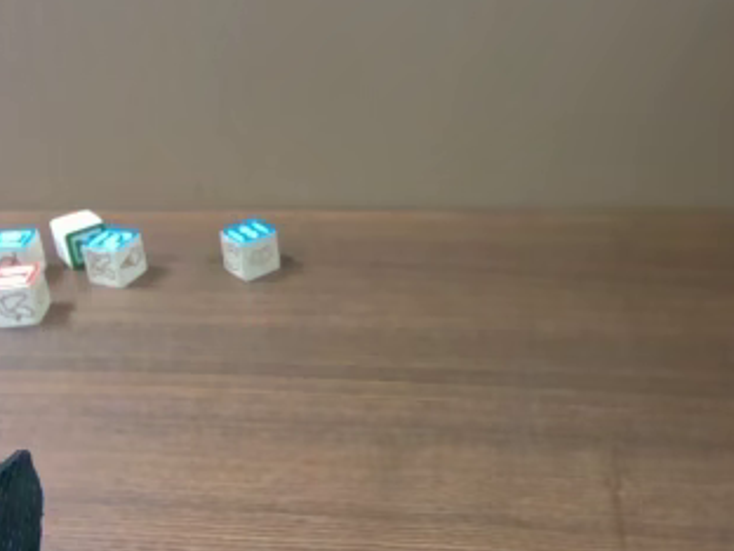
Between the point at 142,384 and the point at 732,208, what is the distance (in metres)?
0.467

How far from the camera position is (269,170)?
637 mm

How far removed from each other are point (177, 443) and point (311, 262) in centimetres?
19.4

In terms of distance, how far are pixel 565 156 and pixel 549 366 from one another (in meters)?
0.231

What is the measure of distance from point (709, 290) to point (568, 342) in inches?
4.67

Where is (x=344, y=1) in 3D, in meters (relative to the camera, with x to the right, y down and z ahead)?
(-0.016, -0.206, 0.560)

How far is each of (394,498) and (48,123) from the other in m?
0.457

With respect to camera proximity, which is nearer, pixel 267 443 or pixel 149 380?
pixel 267 443

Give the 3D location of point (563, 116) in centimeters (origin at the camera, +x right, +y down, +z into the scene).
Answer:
(15.5, -12.5, 58.5)

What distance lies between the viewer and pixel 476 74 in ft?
1.893

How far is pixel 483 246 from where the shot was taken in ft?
1.851

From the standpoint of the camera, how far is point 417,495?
13.93 inches

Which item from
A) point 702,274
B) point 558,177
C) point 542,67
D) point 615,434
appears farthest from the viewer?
point 558,177

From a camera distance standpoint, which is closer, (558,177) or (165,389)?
(165,389)

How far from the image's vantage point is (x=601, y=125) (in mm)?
586

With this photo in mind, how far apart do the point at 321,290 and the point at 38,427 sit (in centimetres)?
19.0

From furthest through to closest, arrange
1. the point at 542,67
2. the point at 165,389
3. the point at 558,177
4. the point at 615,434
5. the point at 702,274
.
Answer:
the point at 558,177
the point at 542,67
the point at 702,274
the point at 165,389
the point at 615,434

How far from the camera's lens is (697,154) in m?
0.588

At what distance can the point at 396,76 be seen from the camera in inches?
23.04

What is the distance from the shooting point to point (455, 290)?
51.1 cm

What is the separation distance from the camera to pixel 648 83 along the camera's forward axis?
1.852ft

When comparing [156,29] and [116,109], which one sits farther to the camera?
[116,109]

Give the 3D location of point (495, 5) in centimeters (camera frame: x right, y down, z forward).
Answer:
(9.5, -20.0, 54.9)
